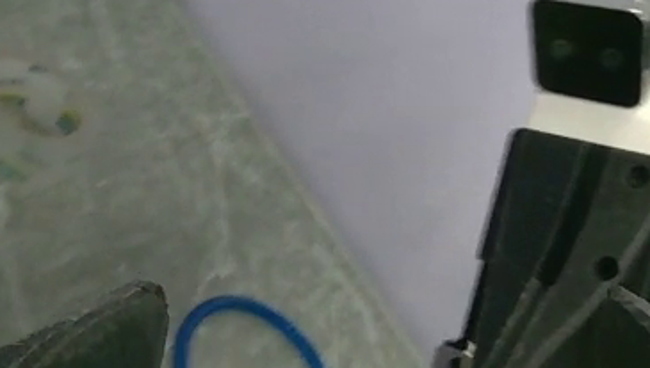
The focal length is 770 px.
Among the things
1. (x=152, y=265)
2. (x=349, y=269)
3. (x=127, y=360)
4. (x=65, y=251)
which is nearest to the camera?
(x=127, y=360)

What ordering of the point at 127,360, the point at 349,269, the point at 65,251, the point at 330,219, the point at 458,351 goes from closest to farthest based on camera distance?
the point at 127,360
the point at 458,351
the point at 65,251
the point at 349,269
the point at 330,219

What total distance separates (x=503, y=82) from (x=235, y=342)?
0.40 m

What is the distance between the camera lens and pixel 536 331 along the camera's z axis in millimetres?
211

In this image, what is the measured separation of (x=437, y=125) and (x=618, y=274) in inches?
25.90

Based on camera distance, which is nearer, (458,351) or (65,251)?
(458,351)

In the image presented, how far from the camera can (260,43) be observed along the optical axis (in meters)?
0.97

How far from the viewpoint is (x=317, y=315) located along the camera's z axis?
2.580 ft

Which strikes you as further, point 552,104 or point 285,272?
point 285,272

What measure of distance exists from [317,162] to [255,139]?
9.1 centimetres

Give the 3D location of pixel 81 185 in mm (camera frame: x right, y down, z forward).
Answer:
(-202, 2, 669)

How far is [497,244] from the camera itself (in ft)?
0.79

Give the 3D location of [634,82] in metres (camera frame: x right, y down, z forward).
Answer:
(0.107, -0.035, 0.256)

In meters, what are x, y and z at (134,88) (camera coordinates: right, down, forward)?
(-0.189, -0.096, 0.804)

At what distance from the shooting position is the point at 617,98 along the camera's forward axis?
26.5cm

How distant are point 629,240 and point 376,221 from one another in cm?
70.3

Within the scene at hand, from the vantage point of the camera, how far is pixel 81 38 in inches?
31.21

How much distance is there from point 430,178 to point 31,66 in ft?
1.43

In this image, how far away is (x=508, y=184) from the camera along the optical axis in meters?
0.25

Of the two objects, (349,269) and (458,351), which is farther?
(349,269)

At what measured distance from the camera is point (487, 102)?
83.8 cm

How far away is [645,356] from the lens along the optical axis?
0.11m

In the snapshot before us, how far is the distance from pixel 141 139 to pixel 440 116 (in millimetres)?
325
